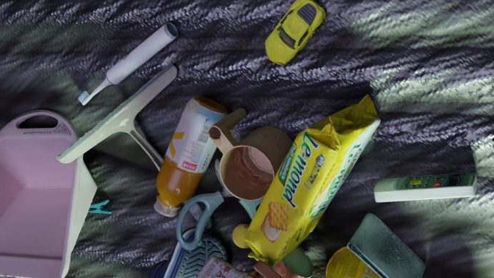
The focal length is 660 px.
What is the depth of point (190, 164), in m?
0.981
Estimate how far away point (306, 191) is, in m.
0.885
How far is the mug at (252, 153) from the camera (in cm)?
96.4
